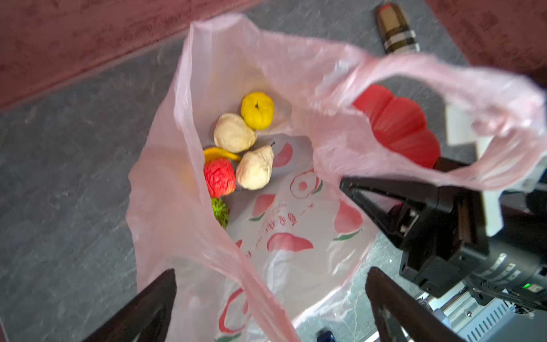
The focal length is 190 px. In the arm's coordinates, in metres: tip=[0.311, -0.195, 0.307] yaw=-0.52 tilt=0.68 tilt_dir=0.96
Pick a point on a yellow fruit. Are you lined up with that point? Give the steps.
Yellow fruit: at (257, 105)
Going straight down, the gripper lands at: (260, 228)
Offset right in the image ≈ -0.009 m
Offset up in the image ≈ 0.232 m
Image right, in the arm's axes = (cos(yaw), sin(yaw)) = (cos(-0.52), sin(-0.52)) = (0.868, -0.497)
Image up, in the arm's axes = (-sin(yaw), cos(yaw)) = (0.497, 0.868)
Move = offset right * image right + offset up * image up = -0.009 * (0.868, -0.497) + 0.232 * (0.497, 0.868) = (0.107, 0.206) m
Target = tip + move = (0.311, -0.195) + (0.107, 0.206) = (0.418, 0.011) m
Length of the move = sqrt(0.107^2 + 0.206^2) = 0.232 m
Lined up (within 0.02 m)? 0.232 >= 0.02, so no
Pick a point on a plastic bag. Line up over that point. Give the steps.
Plastic bag: at (314, 75)
Going straight down, the gripper lands at: (260, 228)
Offset right in the image ≈ 0.027 m
Offset up in the image ≈ 0.106 m
Image right, in the arm's axes = (cos(yaw), sin(yaw)) = (cos(-0.52), sin(-0.52)) = (0.868, -0.497)
Image up, in the arm's axes = (-sin(yaw), cos(yaw)) = (0.497, 0.868)
Move = offset right * image right + offset up * image up = 0.027 * (0.868, -0.497) + 0.106 * (0.497, 0.868) = (0.076, 0.079) m
Target = tip + move = (0.311, -0.195) + (0.076, 0.079) = (0.387, -0.116) m
Length of the move = sqrt(0.076^2 + 0.079^2) = 0.110 m
Lined up before the move (within 0.02 m)? 0.110 >= 0.02, so no
